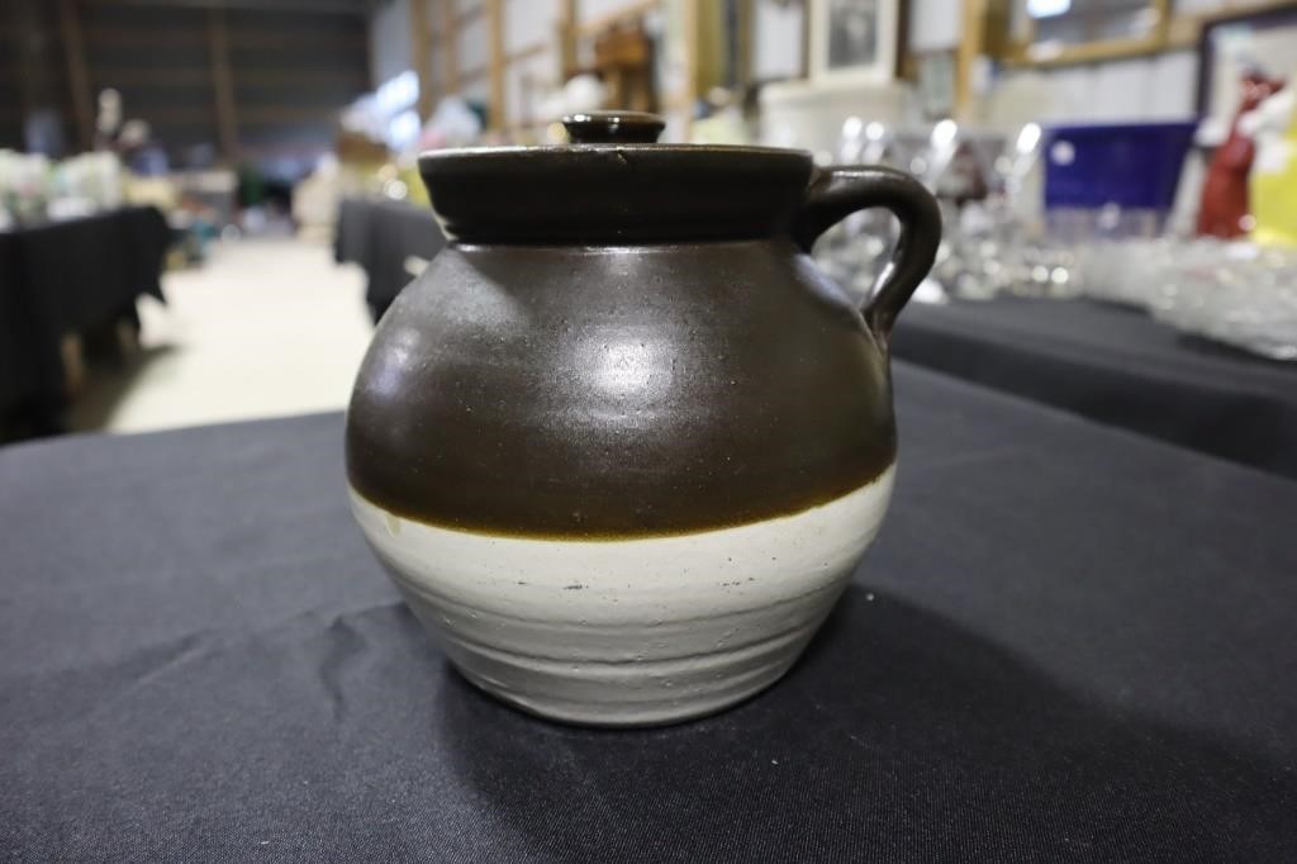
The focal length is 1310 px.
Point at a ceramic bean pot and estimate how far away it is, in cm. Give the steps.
Location: (632, 416)
Endpoints: (523, 706), (736, 151)
Size in the image = √((736 - 523)² + (706 - 151)²) = 594 px
Real size ≈ 19.0 cm
Distance = focal length × real size / size in the image = 1310 × 19.0 / 594 = 41.9 cm
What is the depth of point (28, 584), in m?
0.533
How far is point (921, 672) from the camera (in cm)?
47.2
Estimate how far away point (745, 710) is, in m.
0.453
